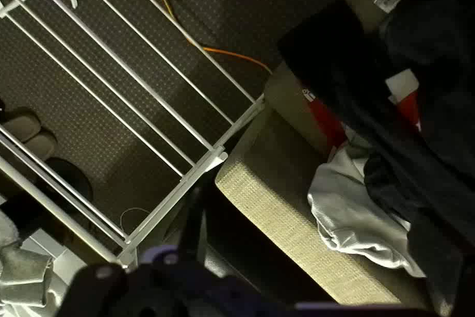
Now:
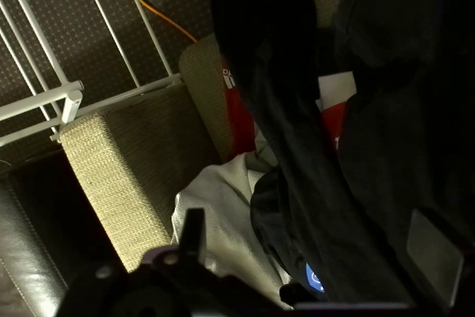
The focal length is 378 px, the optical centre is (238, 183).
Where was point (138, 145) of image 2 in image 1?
[269, 171]
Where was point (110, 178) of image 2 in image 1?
[260, 199]
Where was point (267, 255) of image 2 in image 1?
[389, 214]
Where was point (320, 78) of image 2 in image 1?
[386, 81]
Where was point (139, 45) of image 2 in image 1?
[208, 80]
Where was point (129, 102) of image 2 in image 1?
[249, 142]
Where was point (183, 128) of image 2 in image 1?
[287, 144]
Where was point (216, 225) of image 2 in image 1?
[345, 206]
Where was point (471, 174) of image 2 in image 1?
out of view
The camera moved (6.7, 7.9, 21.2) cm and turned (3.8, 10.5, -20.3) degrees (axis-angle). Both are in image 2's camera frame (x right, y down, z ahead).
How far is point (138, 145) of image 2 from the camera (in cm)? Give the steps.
Match in image 1: (269, 171)
Lens distortion: small
Corrected for the turn = (269, 171) rotated by (-3.8, -10.5, 20.3) degrees = (199, 195)
Disparity in x = 199 - 138 = 61 px
Pixels from centre = 199 - 238 = -39 px
Depth = (focal length × move right - pixels from centre × move ahead) / disparity = (378 × 6.7 - (-39) × 21.2) / 61 = (2532.6 - (-826.8)) / 61 = 3359.4 / 61 = 55.1 cm
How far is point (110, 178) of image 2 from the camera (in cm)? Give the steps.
Match in image 1: (260, 199)
Lens distortion: small
Corrected for the turn = (260, 199) rotated by (-3.8, -10.5, 20.3) degrees = (180, 218)
Disparity in x = 180 - 110 = 70 px
Pixels from centre = 180 - 238 = -58 px
Depth = (focal length × move right - pixels from centre × move ahead) / disparity = (378 × 6.7 - (-58) × 21.2) / 70 = (2532.6 - (-1229.6)) / 70 = 3762.2 / 70 = 53.7 cm
